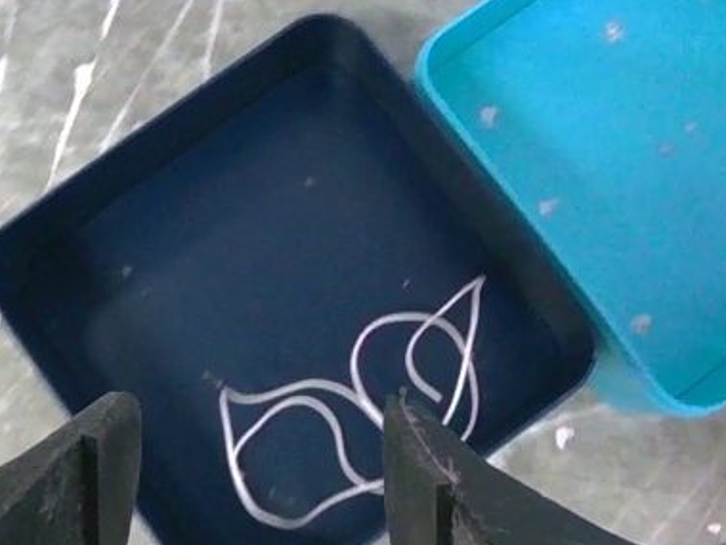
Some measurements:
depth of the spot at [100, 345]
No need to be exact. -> It's roughly 14 inches from the lens.
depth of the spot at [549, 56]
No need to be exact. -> It's roughly 16 inches from the lens.
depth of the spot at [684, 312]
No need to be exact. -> It's roughly 15 inches from the lens.
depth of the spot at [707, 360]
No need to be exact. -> It's roughly 15 inches from the lens.
